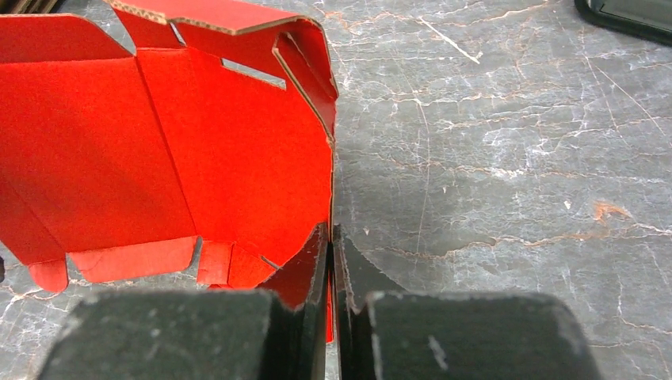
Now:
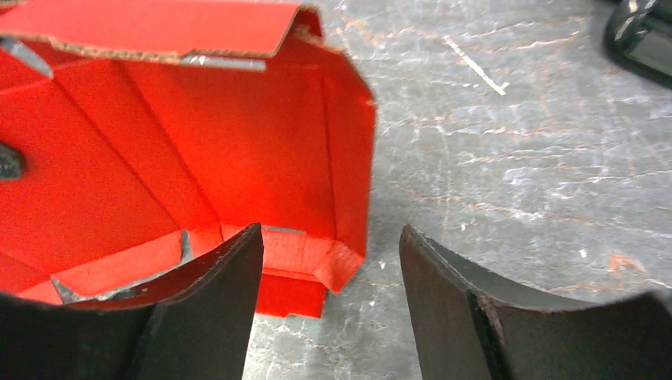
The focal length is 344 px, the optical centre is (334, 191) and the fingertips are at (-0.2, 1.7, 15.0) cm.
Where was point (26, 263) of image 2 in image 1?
[52, 235]
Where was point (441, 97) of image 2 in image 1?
[418, 72]
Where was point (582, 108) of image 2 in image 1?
[558, 68]
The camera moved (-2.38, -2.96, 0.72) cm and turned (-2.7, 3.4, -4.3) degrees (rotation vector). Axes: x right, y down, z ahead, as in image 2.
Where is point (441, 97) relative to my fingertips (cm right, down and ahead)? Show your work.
Same point in image 1: (418, 72)
Lens distortion: small
With the camera's turn undone = (418, 72) rotated by (2.7, -3.4, 4.3) degrees = (407, 61)
Parallax in y = 61 − 97 = -36 px
Pixels from centre = 61 − 191 = -130 px
Depth = (focal length × move down − pixels from centre × move ahead) ÷ parallax = (344 × (-2.96) − (-130) × 0.72) ÷ (-36) = (-1018.24 − (-93.6)) ÷ (-36) = -924.64 ÷ (-36) = 25.7 cm
Right of the camera = (x − centre x) × depth ÷ focal length = (441 − 334) × 25.7 ÷ 344 = 8.0 cm
Down from the camera = (y − centre y) × depth ÷ focal length = (97 − 191) × 25.7 ÷ 344 = -7.0 cm
Offset = (right, down, depth) − fingertips = (8.0, -7.0, 25.7) − (-0.2, 1.7, 15.0) = (8.2, -8.7, 10.7) cm
If I closed now, would that point be between the fingertips? no
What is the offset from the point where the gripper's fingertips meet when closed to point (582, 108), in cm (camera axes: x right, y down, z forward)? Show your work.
Same point in image 1: (558, 68)
Lens distortion: small
With the camera's turn undone = (558, 68) rotated by (2.7, -3.4, 4.3) degrees = (542, 71)
Parallax in x = 542 − 582 = -40 px
Pixels from centre = 542 − 334 = 208 px
Depth = (focal length × move right − pixels from centre × move ahead) ÷ parallax = (344 × (-2.38) − 208 × 0.72) ÷ (-40) = (-818.72 − 149.76) ÷ (-40) = -968.48 ÷ (-40) = 24.2 cm
Right of the camera ≈ 17.7 cm
Down from the camera ≈ -5.9 cm
Offset = (right, down, depth) − fingertips = (17.7, -5.9, 24.2) − (-0.2, 1.7, 15.0) = (17.9, -7.6, 9.2) cm
If I closed now, would that point be between the fingertips? no
